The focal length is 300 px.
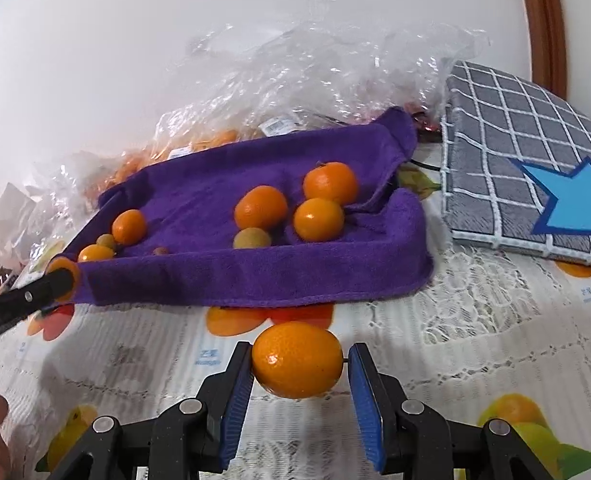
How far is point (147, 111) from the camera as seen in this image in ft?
1.546

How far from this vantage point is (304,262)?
158 millimetres

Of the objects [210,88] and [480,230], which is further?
[210,88]

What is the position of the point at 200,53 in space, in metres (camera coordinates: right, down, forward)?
(-0.144, -0.291, 0.374)

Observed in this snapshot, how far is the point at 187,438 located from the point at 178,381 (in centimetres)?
10.3

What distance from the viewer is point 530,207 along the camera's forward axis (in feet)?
0.540

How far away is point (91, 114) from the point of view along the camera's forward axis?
46.7cm

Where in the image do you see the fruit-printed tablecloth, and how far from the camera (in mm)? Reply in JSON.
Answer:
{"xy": [465, 333], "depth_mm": 132}

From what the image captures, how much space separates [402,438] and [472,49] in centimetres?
41.4

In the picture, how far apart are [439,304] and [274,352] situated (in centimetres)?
10.1

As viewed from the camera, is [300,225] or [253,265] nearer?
[253,265]

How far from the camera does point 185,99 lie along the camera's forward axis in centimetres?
42.5

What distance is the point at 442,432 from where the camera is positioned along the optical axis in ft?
0.188

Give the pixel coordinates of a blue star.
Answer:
(561, 179)

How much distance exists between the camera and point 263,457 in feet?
0.351

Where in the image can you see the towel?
[248,188]

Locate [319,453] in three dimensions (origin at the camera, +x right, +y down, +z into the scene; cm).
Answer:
(1.0, 9.2, 10.4)

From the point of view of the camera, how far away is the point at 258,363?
0.103 metres

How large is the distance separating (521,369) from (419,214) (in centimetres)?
10.6

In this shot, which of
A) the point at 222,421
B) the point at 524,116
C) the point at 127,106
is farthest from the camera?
the point at 127,106
